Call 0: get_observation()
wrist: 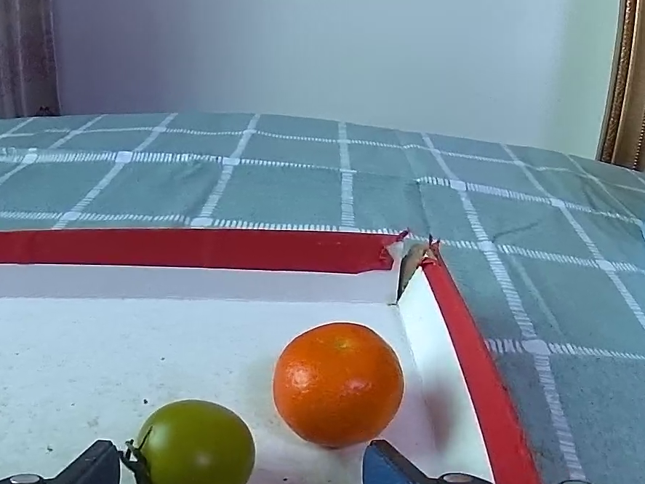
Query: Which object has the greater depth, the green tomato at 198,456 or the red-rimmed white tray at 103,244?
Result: The red-rimmed white tray, by depth.
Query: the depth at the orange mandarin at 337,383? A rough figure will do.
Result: Depth: 17 centimeters.
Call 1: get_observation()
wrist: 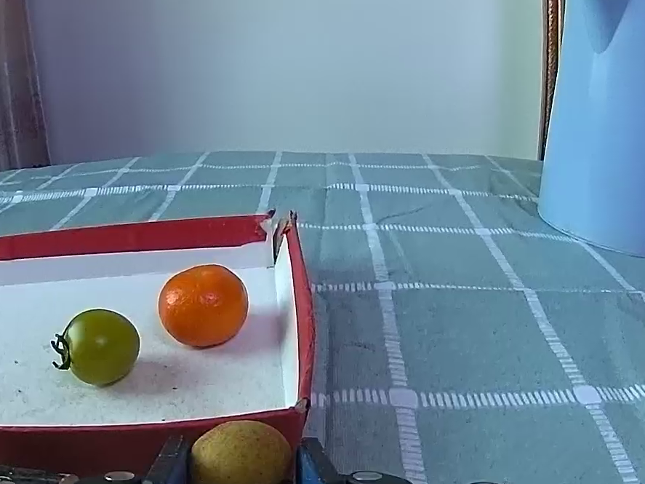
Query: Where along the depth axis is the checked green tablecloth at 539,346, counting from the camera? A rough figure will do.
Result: The depth is 25 centimeters.
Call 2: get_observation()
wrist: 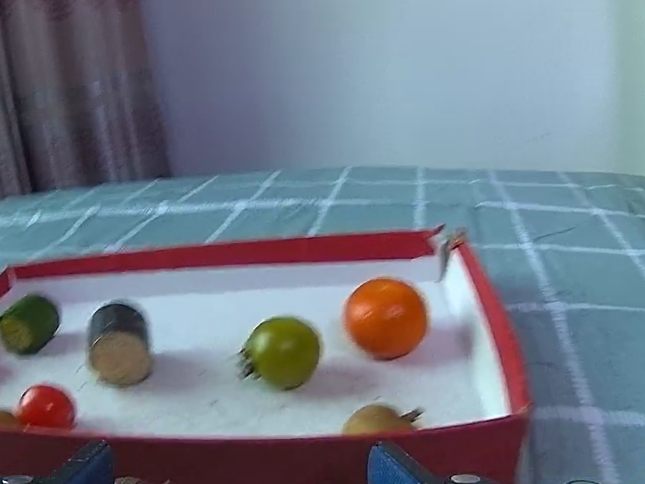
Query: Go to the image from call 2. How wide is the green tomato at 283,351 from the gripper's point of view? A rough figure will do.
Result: The green tomato at 283,351: about 3 centimeters.
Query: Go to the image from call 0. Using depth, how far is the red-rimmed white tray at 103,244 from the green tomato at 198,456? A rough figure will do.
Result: 14 centimeters or so.
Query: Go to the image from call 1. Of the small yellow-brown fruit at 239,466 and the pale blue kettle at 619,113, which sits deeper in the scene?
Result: The pale blue kettle is the more distant one.
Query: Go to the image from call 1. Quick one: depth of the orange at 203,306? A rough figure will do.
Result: The orange at 203,306 sits about 26 centimeters away.
